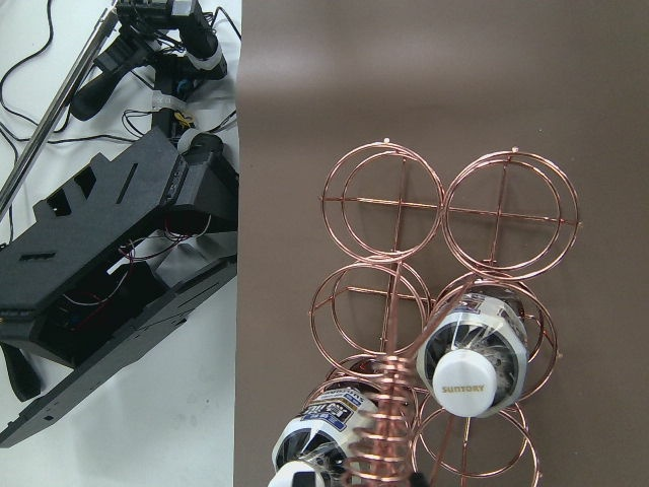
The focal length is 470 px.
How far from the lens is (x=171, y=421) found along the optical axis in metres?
0.63

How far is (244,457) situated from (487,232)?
1.117ft

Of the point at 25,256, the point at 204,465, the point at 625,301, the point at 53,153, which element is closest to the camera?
the point at 625,301

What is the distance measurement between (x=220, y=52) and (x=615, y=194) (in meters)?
0.44

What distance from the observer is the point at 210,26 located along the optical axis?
1.727 ft

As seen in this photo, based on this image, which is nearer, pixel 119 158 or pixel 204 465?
pixel 119 158

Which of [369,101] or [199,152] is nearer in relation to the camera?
[369,101]

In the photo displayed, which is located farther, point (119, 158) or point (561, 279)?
point (119, 158)

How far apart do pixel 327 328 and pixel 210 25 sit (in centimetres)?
35.9

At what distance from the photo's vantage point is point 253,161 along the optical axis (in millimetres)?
480

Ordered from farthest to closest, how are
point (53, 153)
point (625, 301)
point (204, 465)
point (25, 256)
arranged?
point (53, 153), point (204, 465), point (25, 256), point (625, 301)

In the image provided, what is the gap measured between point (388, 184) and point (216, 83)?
28.5cm

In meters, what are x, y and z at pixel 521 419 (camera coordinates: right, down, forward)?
(0.179, 0.158, 0.429)

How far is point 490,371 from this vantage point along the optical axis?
0.27 metres

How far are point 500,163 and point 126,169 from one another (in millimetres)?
382

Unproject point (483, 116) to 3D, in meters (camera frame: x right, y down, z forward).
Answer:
(0.142, -0.117, 0.422)

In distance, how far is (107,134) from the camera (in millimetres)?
643

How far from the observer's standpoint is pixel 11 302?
47.0cm

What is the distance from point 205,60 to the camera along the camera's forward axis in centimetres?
54.3

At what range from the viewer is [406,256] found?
0.42 metres

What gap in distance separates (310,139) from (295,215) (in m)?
0.08

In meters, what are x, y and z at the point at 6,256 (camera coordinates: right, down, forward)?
(-0.347, 0.011, 0.512)

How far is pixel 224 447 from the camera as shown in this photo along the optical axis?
609 millimetres
